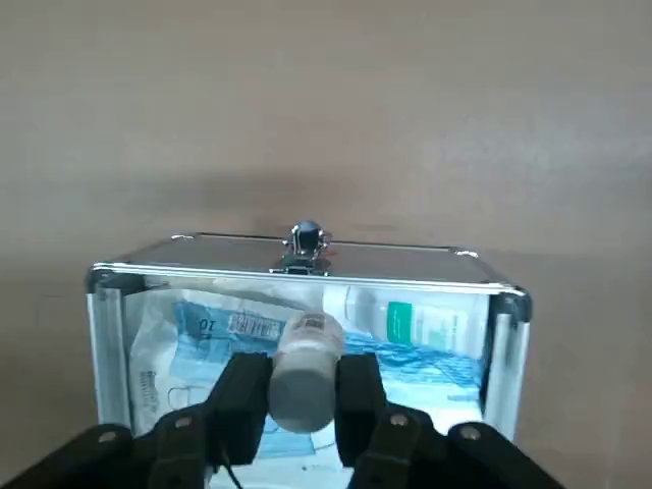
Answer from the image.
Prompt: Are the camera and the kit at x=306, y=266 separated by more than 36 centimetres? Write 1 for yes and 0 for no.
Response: 0

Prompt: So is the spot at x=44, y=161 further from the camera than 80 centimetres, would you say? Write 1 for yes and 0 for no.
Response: 0

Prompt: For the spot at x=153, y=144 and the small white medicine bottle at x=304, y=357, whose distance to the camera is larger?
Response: the spot at x=153, y=144

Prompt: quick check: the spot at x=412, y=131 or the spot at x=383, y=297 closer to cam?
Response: the spot at x=383, y=297

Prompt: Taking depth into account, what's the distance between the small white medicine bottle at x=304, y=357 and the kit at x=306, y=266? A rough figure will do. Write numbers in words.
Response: ten centimetres

